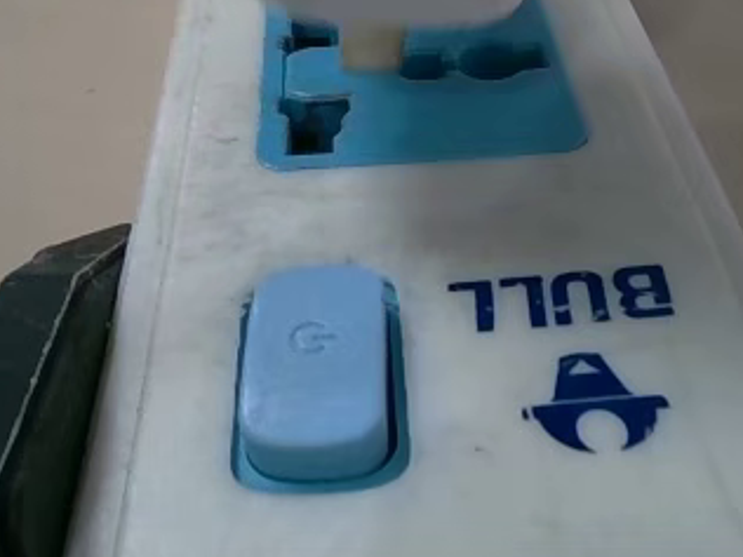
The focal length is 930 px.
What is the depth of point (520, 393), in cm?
6.6
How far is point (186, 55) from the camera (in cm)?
10.3
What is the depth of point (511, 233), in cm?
7.7
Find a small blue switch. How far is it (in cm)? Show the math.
Pixel: (311, 398)
Opposite edges: (313, 269), (313, 480)
Size in the image = 480 - 269 = 211 px
Physical size: about 1.6 cm
Distance from the camera = focal length * physical size / size in the image = 930 * 1.6 / 211 = 7.1 cm
